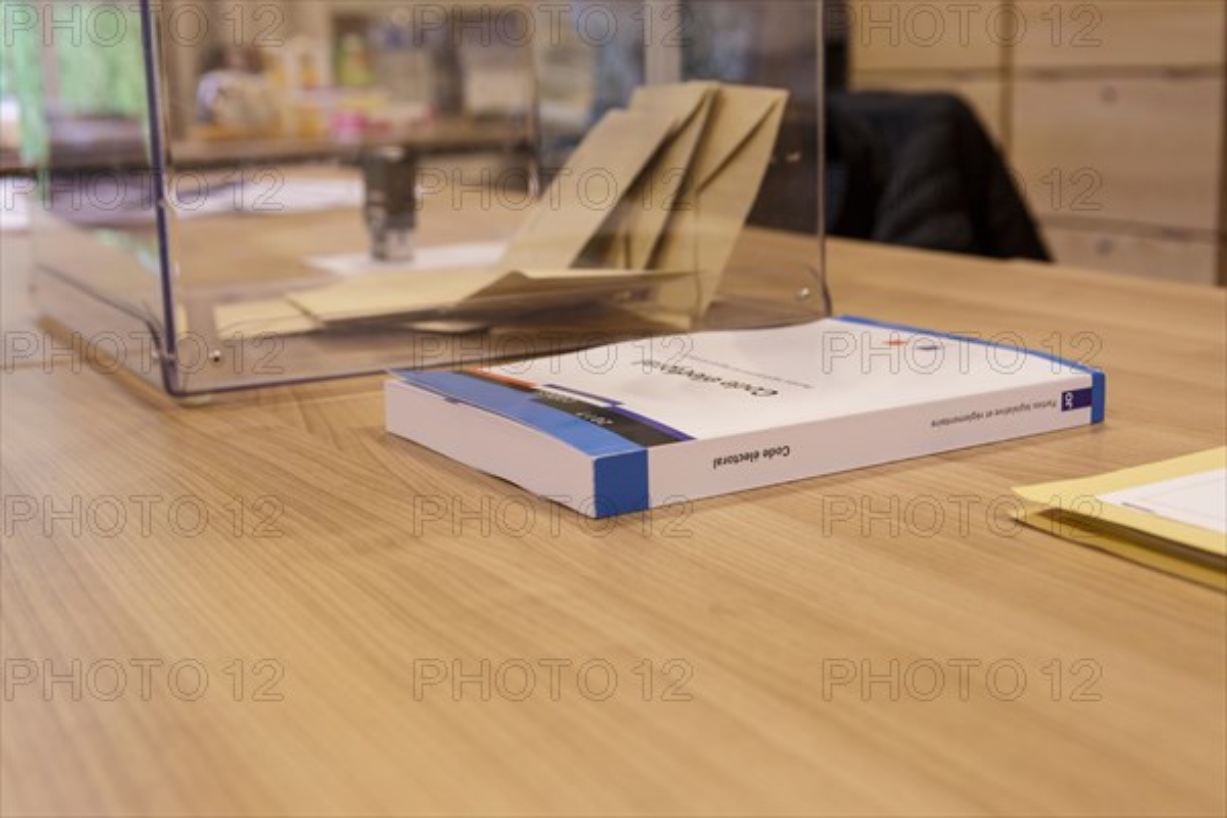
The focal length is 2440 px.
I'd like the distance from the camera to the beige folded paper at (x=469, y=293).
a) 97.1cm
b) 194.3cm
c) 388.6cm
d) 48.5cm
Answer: a
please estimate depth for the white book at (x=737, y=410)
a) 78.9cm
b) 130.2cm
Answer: a
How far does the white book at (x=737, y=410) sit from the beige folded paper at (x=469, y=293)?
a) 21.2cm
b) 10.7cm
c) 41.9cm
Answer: a
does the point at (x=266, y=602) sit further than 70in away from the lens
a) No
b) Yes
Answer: a
